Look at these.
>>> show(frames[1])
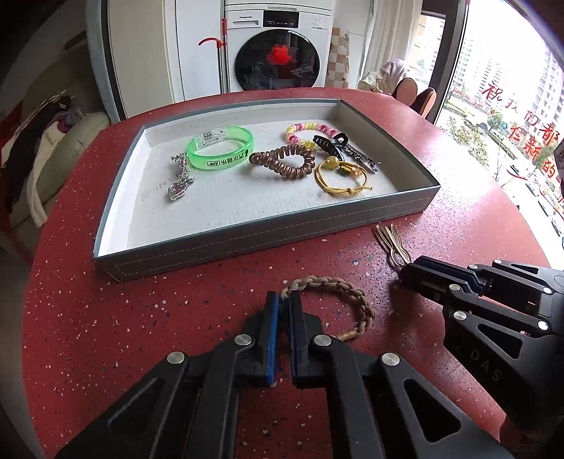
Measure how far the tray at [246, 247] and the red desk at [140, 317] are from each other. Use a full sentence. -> The vector from the tray at [246, 247] to the red desk at [140, 317] has a length of 9.2 cm.
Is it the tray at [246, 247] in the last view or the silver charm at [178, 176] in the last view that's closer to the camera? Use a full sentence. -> Looking at the tray at [246, 247] in the last view and the silver charm at [178, 176] in the last view, the camera sits closer to the tray.
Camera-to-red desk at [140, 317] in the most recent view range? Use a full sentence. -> Looking through the camera, the red desk at [140, 317] in the most recent view is about 12.0 cm away.
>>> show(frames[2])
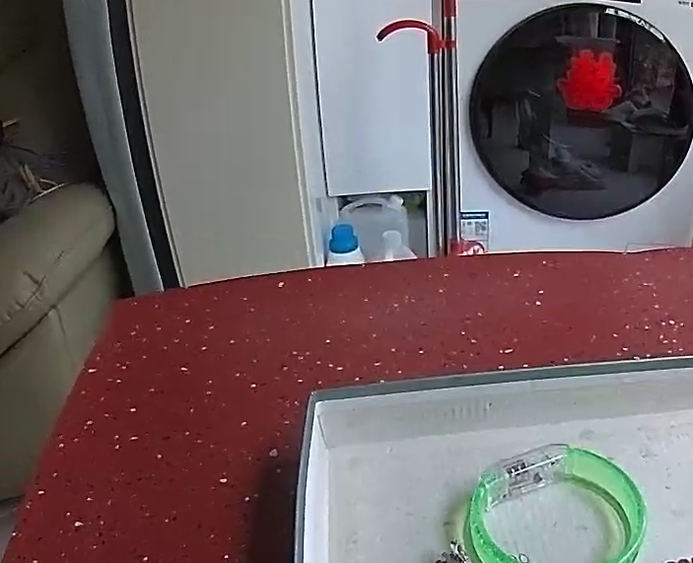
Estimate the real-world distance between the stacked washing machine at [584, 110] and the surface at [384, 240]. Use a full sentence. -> The distance separating the stacked washing machine at [584, 110] and the surface at [384, 240] is roughly 51.2 cm.
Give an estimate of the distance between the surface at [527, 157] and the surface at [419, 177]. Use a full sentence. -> As the crow flies, the surface at [527, 157] to the surface at [419, 177] is 24.4 cm.
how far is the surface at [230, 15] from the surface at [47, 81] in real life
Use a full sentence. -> The straight-line distance between the surface at [47, 81] and the surface at [230, 15] is 56.1 cm.
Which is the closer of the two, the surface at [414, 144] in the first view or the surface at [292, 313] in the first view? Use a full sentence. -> For the surface at [414, 144] in the first view versus the surface at [292, 313] in the first view, closer to the camera is the surface at [292, 313] in the first view.
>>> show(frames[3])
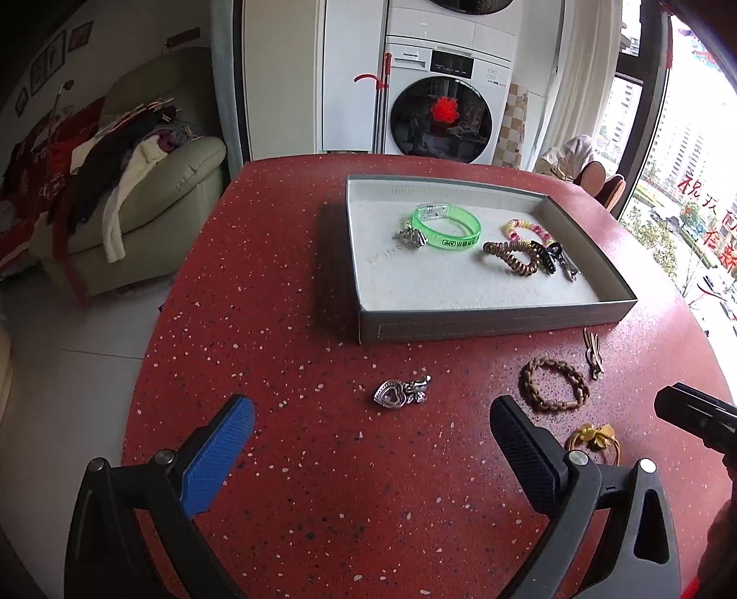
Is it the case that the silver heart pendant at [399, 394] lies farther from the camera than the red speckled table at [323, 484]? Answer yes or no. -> Yes.
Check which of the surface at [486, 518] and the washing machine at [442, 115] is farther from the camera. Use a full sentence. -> Of the surface at [486, 518] and the washing machine at [442, 115], the more distant from the viewpoint is the washing machine at [442, 115].
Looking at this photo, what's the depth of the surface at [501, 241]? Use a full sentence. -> In this image, the depth of the surface at [501, 241] is roughly 29.0 cm.
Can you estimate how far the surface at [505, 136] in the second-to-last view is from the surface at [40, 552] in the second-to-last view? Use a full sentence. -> Measured point to point, the surface at [40, 552] in the second-to-last view and the surface at [505, 136] in the second-to-last view are 118.0 cm apart.
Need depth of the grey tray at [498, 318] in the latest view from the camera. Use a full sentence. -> Along the camera's viewing axis, the grey tray at [498, 318] in the latest view is 18.6 cm out.
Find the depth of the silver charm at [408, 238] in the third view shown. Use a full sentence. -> The camera is separated from the silver charm at [408, 238] in the third view shown by 26.9 cm.
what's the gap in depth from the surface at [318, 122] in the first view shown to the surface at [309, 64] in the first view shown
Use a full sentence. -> Subtracting the depth of the surface at [318, 122] in the first view shown from that of the surface at [309, 64] in the first view shown gives 67.7 cm.
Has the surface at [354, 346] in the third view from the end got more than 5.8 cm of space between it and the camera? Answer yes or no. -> Yes.
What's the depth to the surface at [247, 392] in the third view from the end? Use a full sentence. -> Looking through the camera, the surface at [247, 392] in the third view from the end is about 10.1 cm away.
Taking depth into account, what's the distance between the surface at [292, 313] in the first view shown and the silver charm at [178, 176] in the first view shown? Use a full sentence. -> Taking depth into account, the surface at [292, 313] in the first view shown and the silver charm at [178, 176] in the first view shown are 17.9 cm apart.
